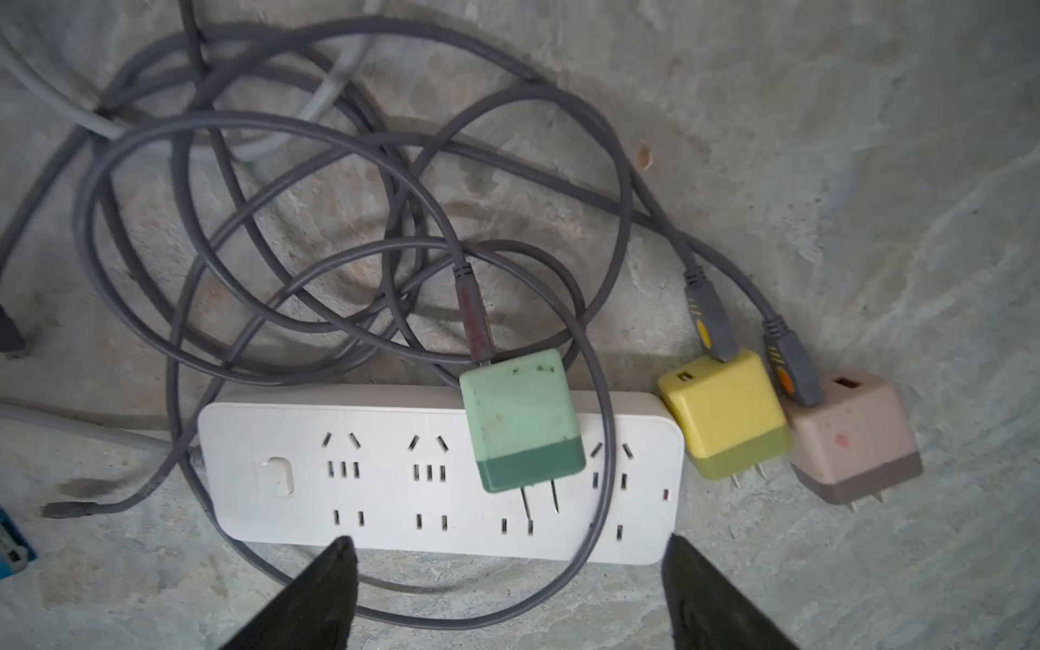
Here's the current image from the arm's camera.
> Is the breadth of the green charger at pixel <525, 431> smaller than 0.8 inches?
no
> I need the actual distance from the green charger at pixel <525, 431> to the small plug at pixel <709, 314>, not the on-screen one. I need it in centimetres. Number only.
9.6
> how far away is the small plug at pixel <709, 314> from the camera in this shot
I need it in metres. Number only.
0.161
